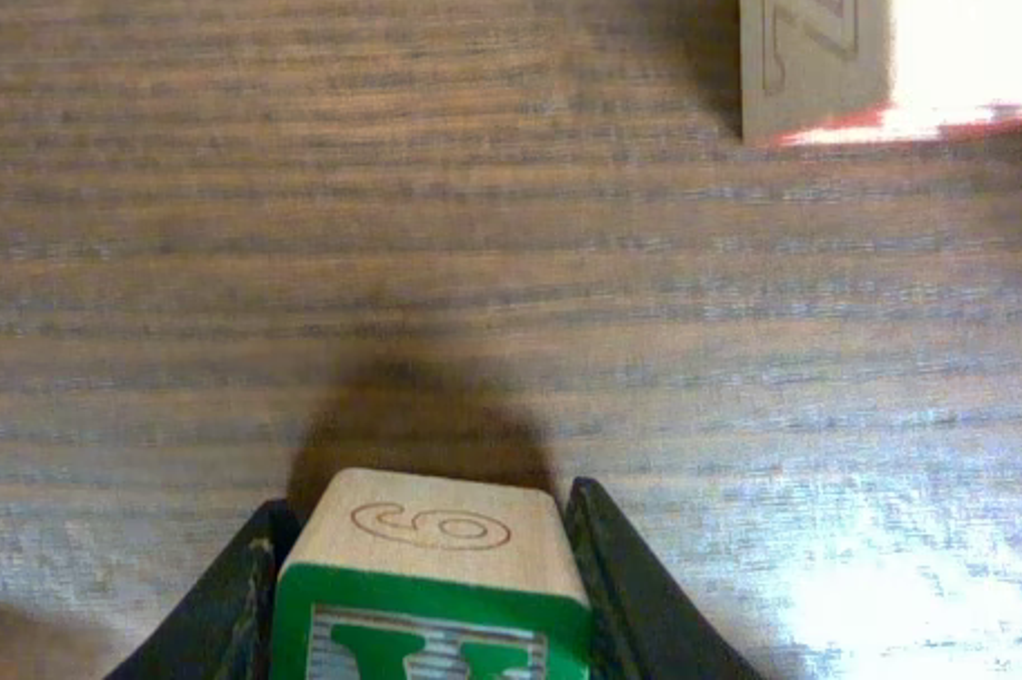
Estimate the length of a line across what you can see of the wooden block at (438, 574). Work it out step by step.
True size ≈ 3.0 cm
Endpoints: (282, 574), (578, 574)
Size in pixels = 578 − 282 = 296 px
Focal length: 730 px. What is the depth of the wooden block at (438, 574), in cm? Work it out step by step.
Depth = focal length × true size ÷ size in pixels = 730 × 3.0 ÷ 296 = 7.4 cm
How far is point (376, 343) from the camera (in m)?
0.10
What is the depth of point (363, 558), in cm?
7.3
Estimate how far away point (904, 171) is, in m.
0.10
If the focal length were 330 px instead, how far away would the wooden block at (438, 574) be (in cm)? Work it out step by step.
Depth = focal length × true size ÷ size in pixels = 330 × 3.0 ÷ 296 = 3.3 cm
